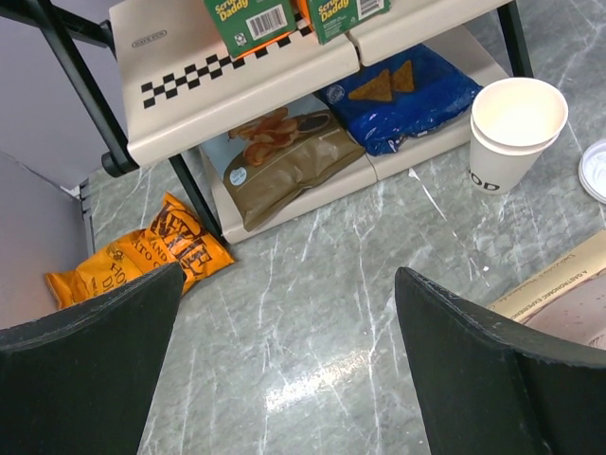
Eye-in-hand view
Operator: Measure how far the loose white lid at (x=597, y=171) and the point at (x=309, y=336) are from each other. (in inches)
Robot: The distance is about 16.1 in.
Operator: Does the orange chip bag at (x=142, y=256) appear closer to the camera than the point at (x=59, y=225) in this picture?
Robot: yes
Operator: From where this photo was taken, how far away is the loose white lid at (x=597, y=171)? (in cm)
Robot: About 45.1 cm.
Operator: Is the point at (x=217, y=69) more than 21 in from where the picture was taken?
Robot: no
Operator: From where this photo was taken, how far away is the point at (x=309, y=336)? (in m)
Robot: 0.464 m.
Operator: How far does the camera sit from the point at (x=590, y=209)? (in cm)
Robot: Roughly 44.3 cm from the viewpoint.
